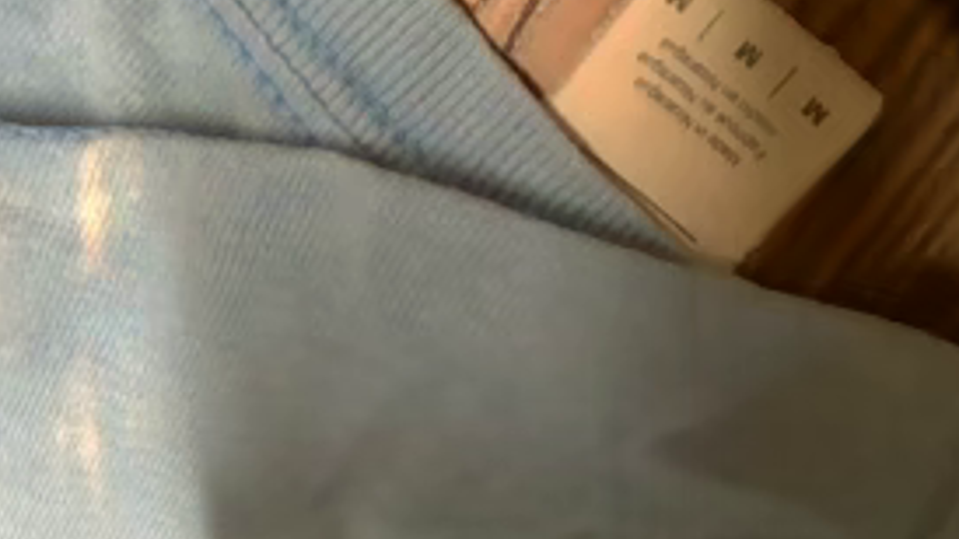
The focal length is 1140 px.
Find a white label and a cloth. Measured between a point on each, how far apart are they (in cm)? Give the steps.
White label: pixel (719, 106), depth: about 11.4 cm
Cloth: pixel (120, 344), depth: about 13.3 cm
Gap across the image: about 7.1 cm
Depth gap = 13.3 - 11.4 = 1.9 cm
Straight-line distance = sqrt(gap across the image^2 + depth gap^2) = sqrt(7.1^2 + 1.9^2) = 7.3 cm
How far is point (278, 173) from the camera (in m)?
0.123
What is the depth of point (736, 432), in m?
0.124
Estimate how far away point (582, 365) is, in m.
0.124
